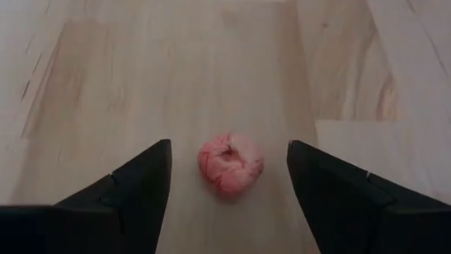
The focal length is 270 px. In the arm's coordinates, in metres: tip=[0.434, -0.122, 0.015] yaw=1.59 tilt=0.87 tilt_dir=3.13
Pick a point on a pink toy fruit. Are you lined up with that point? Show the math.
Pink toy fruit: pixel (230, 162)
Spot straight below the gripper: (230, 154)
Gap right in the image ~ 0.000 m
Gap up in the image ~ -0.004 m
Image right, in the arm's axes = (cos(yaw), sin(yaw)) = (cos(1.59), sin(1.59)) = (-0.019, 1.000)
Image up, in the arm's axes = (-sin(yaw), cos(yaw)) = (-1.000, -0.019)
Move = gap right * image right + gap up * image up = 0.000 * (-0.019, 1.000) + (-0.004) * (-1.000, -0.019) = (0.004, 0.000) m
Goal = tip + move = (0.434, -0.122) + (0.004, 0.000) = (0.438, -0.122) m
Distance to move = sqrt(0.004**2 + 0.000**2) = 0.004 m
Lined up (within 0.02 m)? 0.004 < 0.02, so yes
